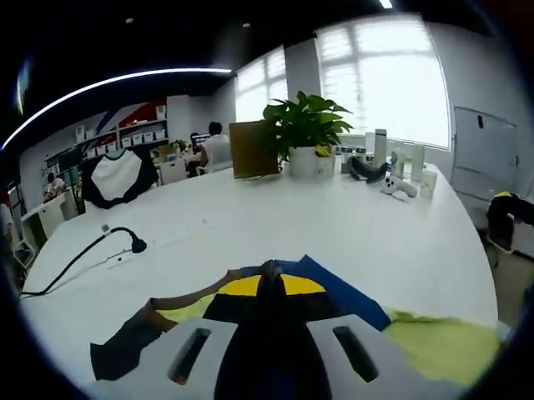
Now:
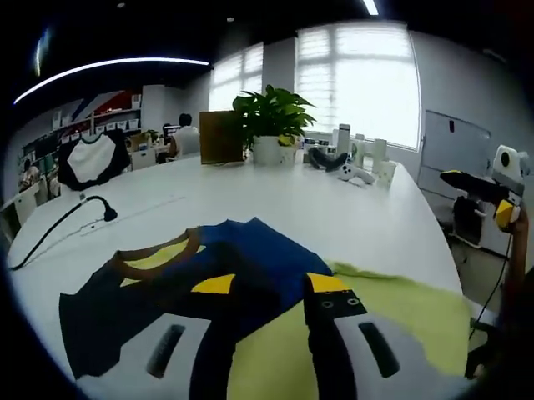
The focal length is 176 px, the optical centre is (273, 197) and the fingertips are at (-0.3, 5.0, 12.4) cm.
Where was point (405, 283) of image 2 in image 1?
[453, 324]
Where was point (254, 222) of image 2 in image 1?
[307, 263]
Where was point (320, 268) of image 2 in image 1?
[380, 319]
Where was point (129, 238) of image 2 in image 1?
[163, 274]
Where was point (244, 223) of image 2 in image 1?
[294, 264]
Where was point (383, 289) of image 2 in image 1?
[435, 333]
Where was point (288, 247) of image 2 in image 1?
[346, 295]
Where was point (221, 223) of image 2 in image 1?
[267, 263]
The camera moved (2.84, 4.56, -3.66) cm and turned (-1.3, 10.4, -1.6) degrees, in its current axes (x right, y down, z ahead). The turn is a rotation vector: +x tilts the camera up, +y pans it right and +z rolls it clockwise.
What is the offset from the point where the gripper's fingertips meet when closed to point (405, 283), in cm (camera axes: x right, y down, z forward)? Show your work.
Match in image 1: (453, 324)
Lens distortion: too large to triangulate
Estimated depth ≈ 14.8 cm
Right of the camera ≈ 16.1 cm
Down from the camera ≈ 10.4 cm
From the fingertips = (right, down, depth) - fingertips = (16.1, 10.4, 14.8) - (-0.3, 5.0, 12.4) = (16.4, 5.4, 2.4) cm
If I closed now, would that point be between the fingertips? no
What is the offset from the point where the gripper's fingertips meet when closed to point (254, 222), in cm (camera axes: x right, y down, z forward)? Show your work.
Match in image 1: (307, 263)
Lens distortion: too large to triangulate
Estimated depth ≈ 27.4 cm
Right of the camera = (x - centre x) × depth / focal length = (254 - 273) × 27.4 / 176 = -3.0 cm
Down from the camera = (y - centre y) × depth / focal length = (222 - 197) × 27.4 / 176 = 3.9 cm
From the fingertips = (right, down, depth) - fingertips = (-3.0, 3.9, 27.4) - (-0.3, 5.0, 12.4) = (-2.7, -1.1, 15.0) cm
If I closed now, would that point be between the fingertips? no
